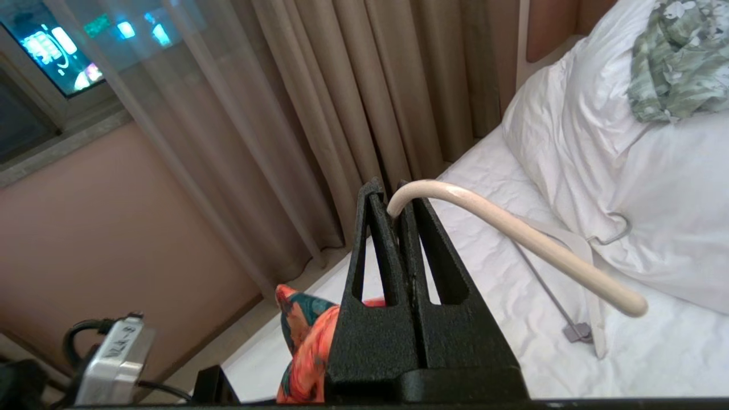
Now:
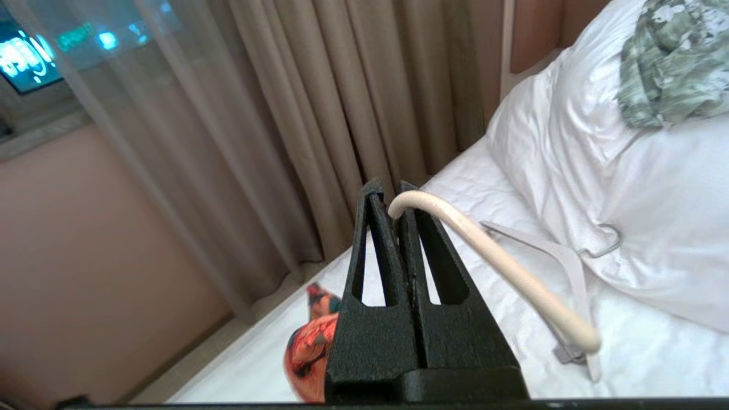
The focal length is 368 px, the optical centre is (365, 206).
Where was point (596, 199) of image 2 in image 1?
[606, 189]
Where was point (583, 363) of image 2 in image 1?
[590, 342]
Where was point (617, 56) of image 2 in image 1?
[628, 51]
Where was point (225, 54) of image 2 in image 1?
[249, 52]
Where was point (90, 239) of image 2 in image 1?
[131, 229]
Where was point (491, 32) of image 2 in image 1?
[507, 19]
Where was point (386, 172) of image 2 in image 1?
[404, 161]
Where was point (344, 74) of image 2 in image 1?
[363, 67]
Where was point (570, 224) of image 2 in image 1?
[581, 212]
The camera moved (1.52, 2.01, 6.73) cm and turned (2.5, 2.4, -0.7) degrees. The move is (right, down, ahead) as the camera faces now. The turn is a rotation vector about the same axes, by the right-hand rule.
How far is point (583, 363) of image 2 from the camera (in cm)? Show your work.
In image 1: (590, 342)
Lens distortion: small
With the camera's turn undone = (590, 342) rotated by (-2.5, -2.4, 0.7) degrees = (571, 360)
Shift in x = 571 - 583 = -12 px
Pixels from centre = 571 - 365 = 206 px
Depth = (focal length × move right - pixels from centre × move ahead) / shift = (368 × 1.52 - 206 × 6.73) / (-12) = (559.36 - 1386.38) / (-12) = -827.02 / (-12) = 68.9 cm
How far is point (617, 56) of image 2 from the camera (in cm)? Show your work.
In image 1: (628, 51)
Lens distortion: small
With the camera's turn undone = (628, 51) rotated by (-2.5, -2.4, 0.7) degrees = (603, 77)
Shift in y = 77 - 56 = 21 px
Pixels from centre = 77 - 206 = -129 px
Depth = (focal length × move down - pixels from centre × move ahead) / shift = (368 × 2.01 - (-129) × 6.73) / 21 = (739.68 - (-868.17)) / 21 = 1607.85 / 21 = 76.6 cm
